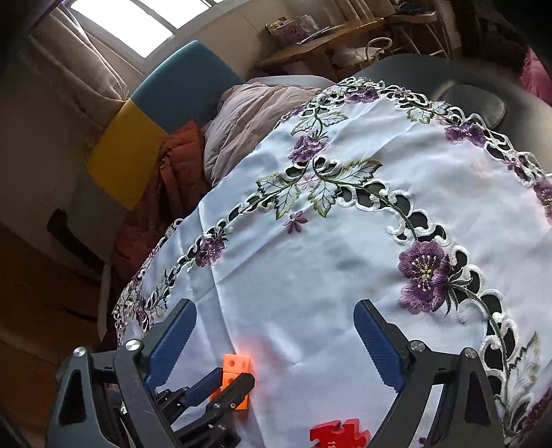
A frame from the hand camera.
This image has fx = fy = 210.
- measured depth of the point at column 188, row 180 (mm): 534
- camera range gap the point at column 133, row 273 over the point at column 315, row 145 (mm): 305
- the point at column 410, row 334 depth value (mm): 123
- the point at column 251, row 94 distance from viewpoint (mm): 459
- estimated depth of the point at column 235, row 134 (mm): 458
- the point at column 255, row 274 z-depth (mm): 237
